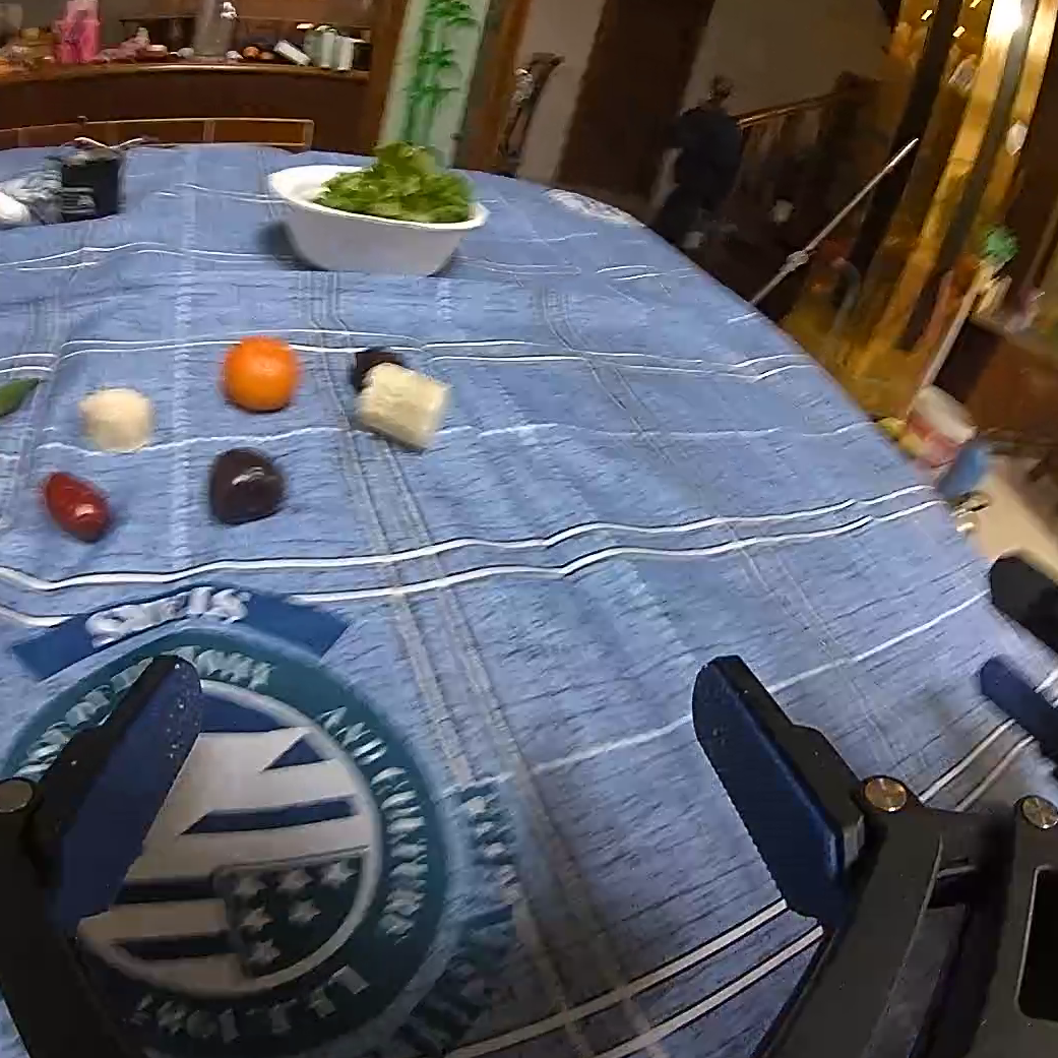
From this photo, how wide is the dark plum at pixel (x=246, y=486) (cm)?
2.8 cm.

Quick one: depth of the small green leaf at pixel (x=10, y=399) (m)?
0.232 m.

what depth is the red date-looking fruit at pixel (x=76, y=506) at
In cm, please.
18.2 cm.

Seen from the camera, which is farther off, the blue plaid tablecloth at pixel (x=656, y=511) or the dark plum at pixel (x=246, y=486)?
The blue plaid tablecloth.

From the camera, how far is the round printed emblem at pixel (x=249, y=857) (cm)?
12.6 cm.

